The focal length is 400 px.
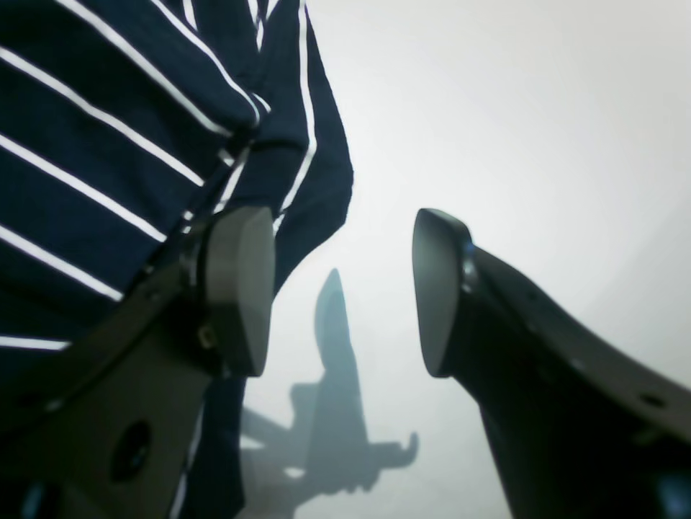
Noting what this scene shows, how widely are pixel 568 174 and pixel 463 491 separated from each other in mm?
193

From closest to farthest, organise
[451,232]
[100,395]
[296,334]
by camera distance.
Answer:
[100,395], [451,232], [296,334]

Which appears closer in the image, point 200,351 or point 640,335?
point 200,351

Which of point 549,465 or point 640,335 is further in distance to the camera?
point 640,335

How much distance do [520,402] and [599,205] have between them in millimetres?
215

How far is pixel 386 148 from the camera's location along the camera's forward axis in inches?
7.73

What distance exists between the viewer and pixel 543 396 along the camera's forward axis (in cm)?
6.2

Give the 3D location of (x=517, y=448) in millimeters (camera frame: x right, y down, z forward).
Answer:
(31, 34, 70)

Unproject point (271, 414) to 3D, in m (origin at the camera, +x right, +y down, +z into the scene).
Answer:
(-0.035, 0.073, 0.188)

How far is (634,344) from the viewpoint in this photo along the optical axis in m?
0.25

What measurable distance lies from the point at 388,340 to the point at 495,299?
0.13 metres

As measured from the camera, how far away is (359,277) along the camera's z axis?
196 millimetres

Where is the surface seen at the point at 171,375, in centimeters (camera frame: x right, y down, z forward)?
(-3.4, 2.2, 7.8)

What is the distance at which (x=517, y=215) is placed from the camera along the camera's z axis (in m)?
0.22

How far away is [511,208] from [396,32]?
4.34 inches

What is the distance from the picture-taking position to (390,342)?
0.661ft

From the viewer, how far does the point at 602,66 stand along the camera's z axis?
0.23 metres

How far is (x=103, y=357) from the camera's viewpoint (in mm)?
63

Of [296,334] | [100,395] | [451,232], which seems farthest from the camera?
[296,334]

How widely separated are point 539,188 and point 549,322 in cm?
18.1

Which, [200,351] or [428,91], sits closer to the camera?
[200,351]

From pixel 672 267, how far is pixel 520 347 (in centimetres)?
26.4

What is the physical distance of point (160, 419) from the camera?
75 millimetres
